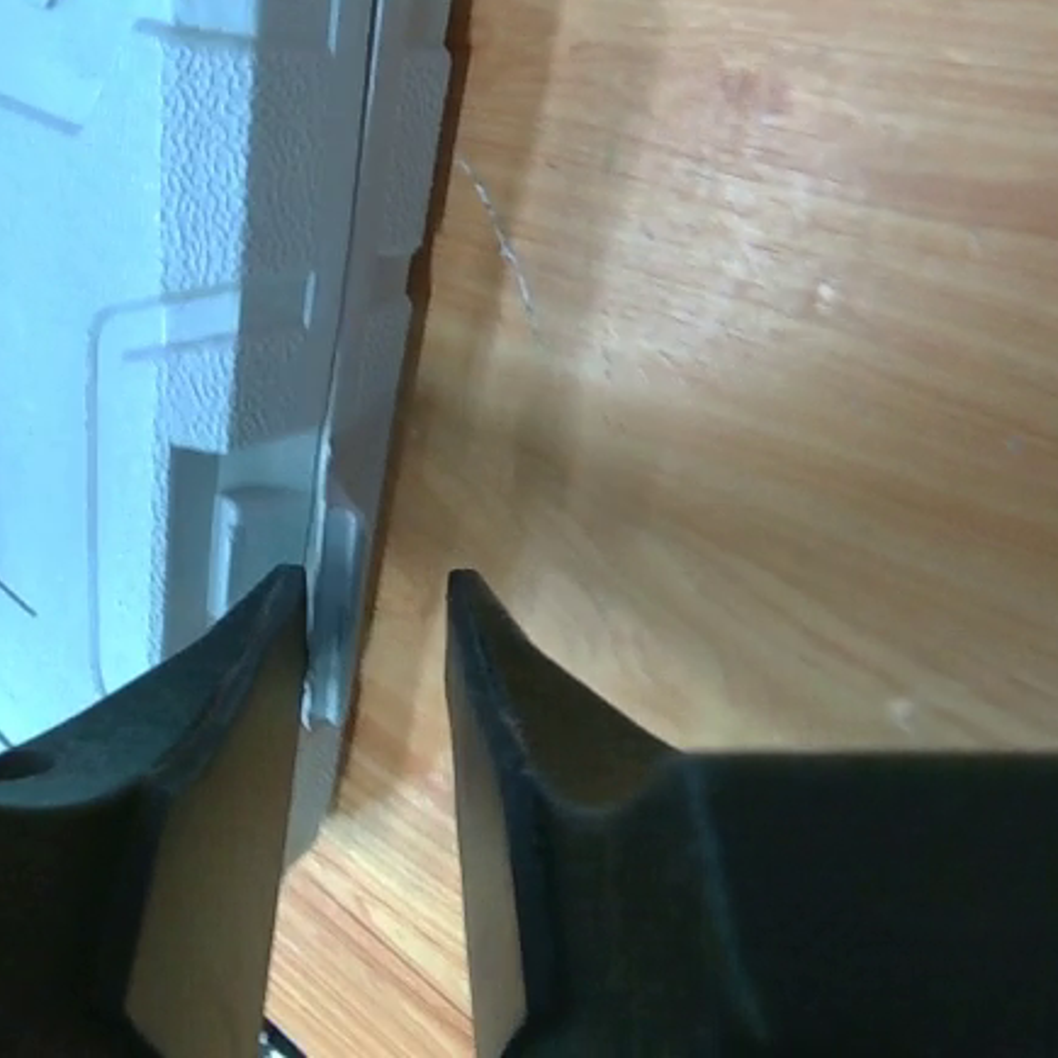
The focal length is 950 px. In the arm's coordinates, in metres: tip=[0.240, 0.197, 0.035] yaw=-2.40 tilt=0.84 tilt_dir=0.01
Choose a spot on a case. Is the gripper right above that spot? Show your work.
Case: at (59, 256)
Where the gripper would land: (468, 544)
Gap right in the picture ≈ -0.038 m
Gap up in the picture ≈ 0.051 m
Picture right, in the arm's axes = (cos(yaw), sin(yaw)) = (cos(-2.40), sin(-2.40)) = (-0.737, -0.675)
Picture up, in the arm's axes = (-sin(yaw), cos(yaw)) = (0.675, -0.737)
Move = gap right × picture right + gap up × picture up = -0.038 × (-0.737, -0.675) + 0.051 × (0.675, -0.737) = (0.062, -0.012) m
New position = tip + move = (0.240, 0.197) + (0.062, -0.012) = (0.302, 0.185) m
Length of the move = √(0.062² + (-0.012)²) = 0.063 m
Lined up (within 0.02 m)? 0.063 ≥ 0.02, so no
